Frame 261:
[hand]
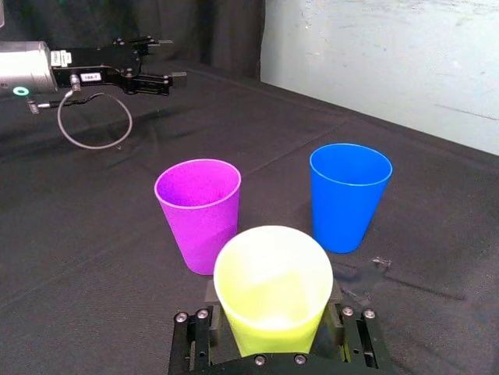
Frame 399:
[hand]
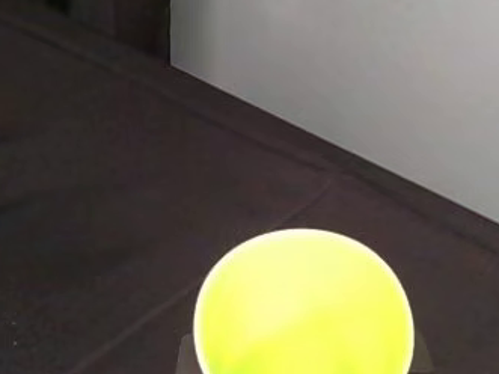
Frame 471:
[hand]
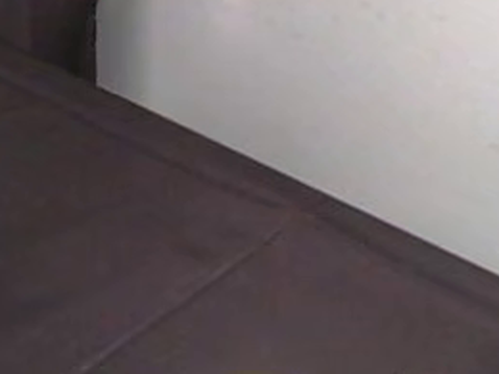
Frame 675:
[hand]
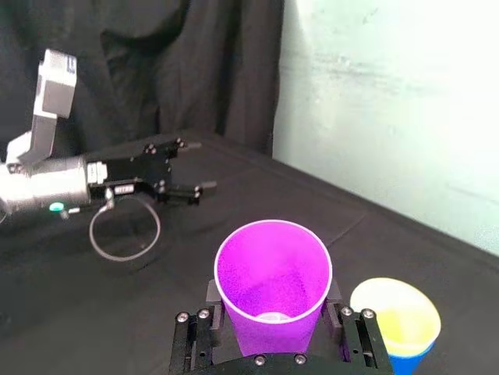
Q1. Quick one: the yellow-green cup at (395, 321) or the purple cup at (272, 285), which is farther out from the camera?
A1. the yellow-green cup

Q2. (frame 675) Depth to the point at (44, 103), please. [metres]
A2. ~0.265 metres

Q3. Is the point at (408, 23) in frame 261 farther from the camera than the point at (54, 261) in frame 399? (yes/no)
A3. yes

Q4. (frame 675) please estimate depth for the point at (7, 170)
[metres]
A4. ~0.315 metres

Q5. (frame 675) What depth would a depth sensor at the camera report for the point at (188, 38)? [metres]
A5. ~0.779 metres

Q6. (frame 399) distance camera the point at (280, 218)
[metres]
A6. ~0.437 metres

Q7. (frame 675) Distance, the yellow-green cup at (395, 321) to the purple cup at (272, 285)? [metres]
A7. ~0.116 metres

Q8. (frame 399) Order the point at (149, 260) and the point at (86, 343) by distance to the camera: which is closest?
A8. the point at (86, 343)

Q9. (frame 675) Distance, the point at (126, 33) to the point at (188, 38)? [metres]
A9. ~0.153 metres

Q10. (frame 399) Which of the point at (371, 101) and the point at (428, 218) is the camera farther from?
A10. the point at (371, 101)

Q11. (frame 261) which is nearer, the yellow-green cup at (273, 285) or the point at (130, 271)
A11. the yellow-green cup at (273, 285)

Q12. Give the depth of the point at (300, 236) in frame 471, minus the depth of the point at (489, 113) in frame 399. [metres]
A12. -0.175 metres

